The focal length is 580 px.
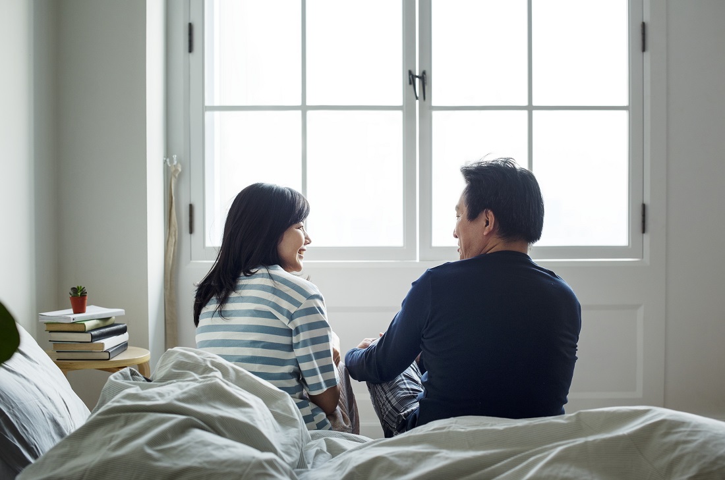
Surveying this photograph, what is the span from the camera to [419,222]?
8.86 feet

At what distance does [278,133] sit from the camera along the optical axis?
8.82ft

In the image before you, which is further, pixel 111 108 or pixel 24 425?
pixel 111 108

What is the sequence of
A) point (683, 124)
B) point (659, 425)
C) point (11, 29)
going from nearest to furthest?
point (659, 425), point (11, 29), point (683, 124)

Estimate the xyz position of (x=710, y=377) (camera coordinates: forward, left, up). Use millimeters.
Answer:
(2705, -1625, -644)

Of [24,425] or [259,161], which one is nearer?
[24,425]

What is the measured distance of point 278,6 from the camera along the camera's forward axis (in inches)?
105

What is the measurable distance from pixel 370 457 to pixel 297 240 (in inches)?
34.6

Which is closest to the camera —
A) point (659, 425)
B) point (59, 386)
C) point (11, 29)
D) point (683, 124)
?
point (659, 425)

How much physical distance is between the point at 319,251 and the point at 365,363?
1.16 metres

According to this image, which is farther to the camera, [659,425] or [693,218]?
[693,218]

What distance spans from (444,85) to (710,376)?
184cm

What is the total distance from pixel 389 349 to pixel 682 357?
189 centimetres

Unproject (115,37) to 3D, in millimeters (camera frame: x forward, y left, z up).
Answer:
(2393, 1023, 836)

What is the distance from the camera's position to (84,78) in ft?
7.86

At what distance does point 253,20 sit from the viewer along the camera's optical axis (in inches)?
105

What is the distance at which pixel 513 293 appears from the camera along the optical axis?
1311 millimetres

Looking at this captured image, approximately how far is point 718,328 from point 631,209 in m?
0.69

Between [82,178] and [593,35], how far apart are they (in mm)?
2388

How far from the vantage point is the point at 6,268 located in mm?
2043

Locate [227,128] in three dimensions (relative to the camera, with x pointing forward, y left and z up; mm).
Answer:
(2699, 632, 519)

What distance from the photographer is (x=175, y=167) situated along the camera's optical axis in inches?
103

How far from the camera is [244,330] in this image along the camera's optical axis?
1454mm
